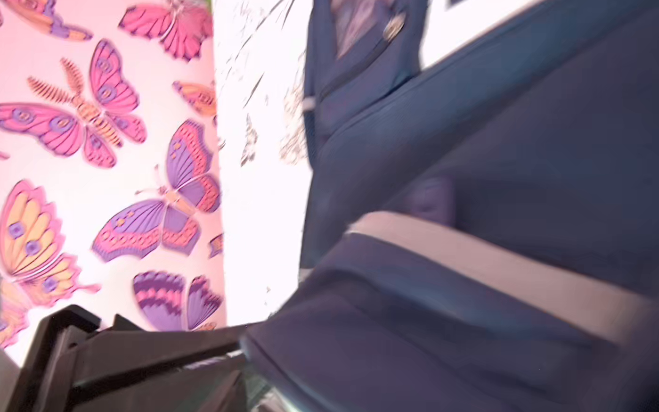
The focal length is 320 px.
distance from camera to the spot at (x=340, y=125), in cm? Answer: Roughly 23.4 cm from the viewpoint.
What's the spatial distance between the spot at (x=340, y=125) and the spot at (x=168, y=177), in cm? Answer: My estimate is 55.0 cm.
Depth of the spot at (x=157, y=132) minus depth of the spot at (x=8, y=91), in cm? Answer: by 12.1 cm
Find the distance between the spot at (x=230, y=395) and the camera. In cm, please. Answer: Close to 8.4 cm.
Nearer to camera: the spot at (x=168, y=177), or the spot at (x=288, y=67)? Answer: Pretty sure it's the spot at (x=288, y=67).
Taking depth into account, what's the distance between the spot at (x=157, y=132) and the spot at (x=8, y=91), in cm? Answer: Around 20.1 cm, point to point.
In this picture, how far from the camera is the spot at (x=104, y=231), in cm? Answer: The camera is 61.2 cm from the spot at (x=104, y=231).
